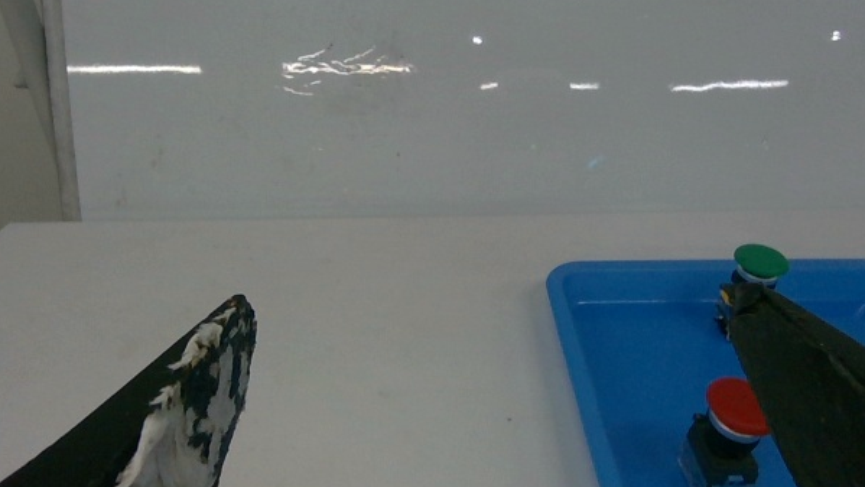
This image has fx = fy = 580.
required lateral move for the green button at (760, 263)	right
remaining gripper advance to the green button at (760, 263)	27.1cm
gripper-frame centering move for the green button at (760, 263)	22.9cm to the right, 20.4cm down
